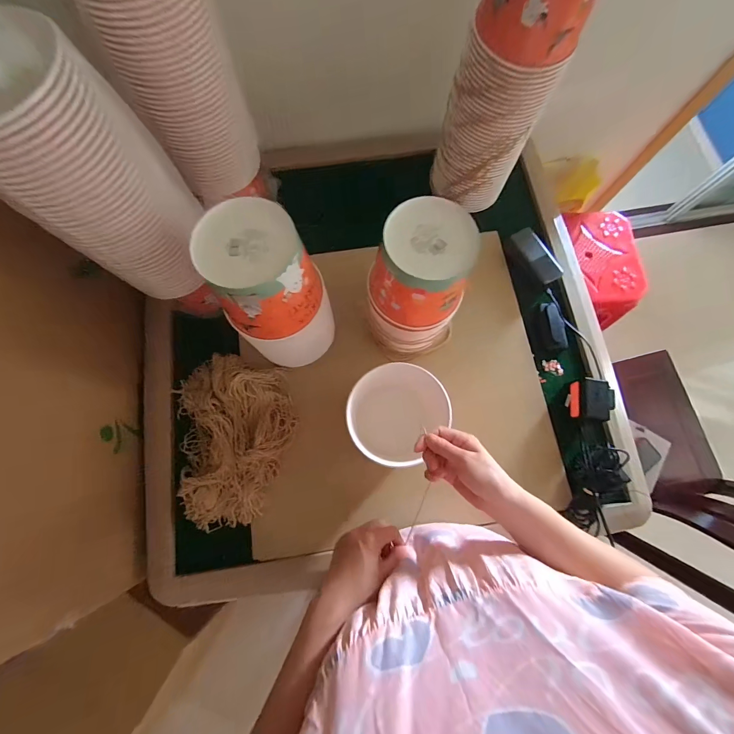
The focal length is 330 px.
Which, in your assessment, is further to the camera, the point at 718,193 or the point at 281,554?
the point at 718,193

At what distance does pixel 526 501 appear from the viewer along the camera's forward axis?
0.360 meters

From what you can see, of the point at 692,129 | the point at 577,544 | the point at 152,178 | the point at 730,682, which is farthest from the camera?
the point at 692,129

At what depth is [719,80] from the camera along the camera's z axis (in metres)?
0.891

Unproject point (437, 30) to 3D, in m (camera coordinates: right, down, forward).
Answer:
(0.146, -0.701, 0.686)

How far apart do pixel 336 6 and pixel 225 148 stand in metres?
0.452

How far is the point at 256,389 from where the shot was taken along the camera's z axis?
60.9cm

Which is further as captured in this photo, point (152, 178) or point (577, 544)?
point (152, 178)

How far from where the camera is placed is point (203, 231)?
1.331 feet

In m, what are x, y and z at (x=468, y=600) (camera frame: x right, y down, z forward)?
(0.095, 0.218, 0.308)

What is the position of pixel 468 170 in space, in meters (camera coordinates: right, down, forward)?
(0.206, -0.396, 0.665)

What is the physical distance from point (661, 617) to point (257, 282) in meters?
0.476

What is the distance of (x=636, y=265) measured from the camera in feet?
2.953

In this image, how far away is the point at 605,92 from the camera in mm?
928

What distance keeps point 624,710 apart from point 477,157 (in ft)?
2.454

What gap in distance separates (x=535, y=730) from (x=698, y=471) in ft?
3.759

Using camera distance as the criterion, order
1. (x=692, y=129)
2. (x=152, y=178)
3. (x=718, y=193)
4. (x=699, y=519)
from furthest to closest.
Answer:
1. (x=718, y=193)
2. (x=692, y=129)
3. (x=699, y=519)
4. (x=152, y=178)

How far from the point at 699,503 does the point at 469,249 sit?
0.999 metres

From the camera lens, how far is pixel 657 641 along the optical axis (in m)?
0.233

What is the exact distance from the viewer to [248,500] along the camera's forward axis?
587 millimetres

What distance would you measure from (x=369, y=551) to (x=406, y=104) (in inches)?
36.27

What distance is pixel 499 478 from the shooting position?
36.9 centimetres

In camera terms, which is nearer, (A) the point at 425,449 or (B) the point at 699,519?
(A) the point at 425,449
